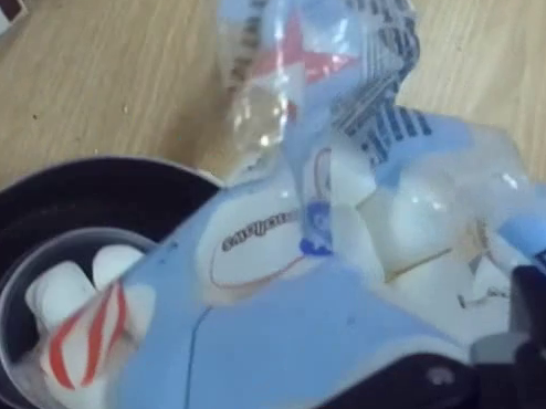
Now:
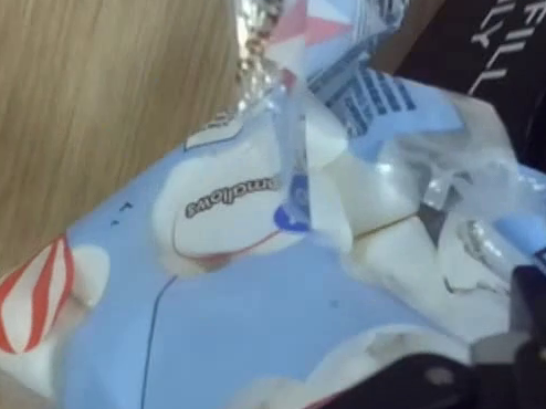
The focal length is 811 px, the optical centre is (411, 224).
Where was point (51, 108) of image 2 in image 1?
out of view
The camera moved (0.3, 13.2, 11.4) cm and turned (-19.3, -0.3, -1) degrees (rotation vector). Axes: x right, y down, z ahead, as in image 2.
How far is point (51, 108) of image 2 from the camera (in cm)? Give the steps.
Same point in image 1: out of view, so can't triangulate
Estimated depth ≈ 34.6 cm
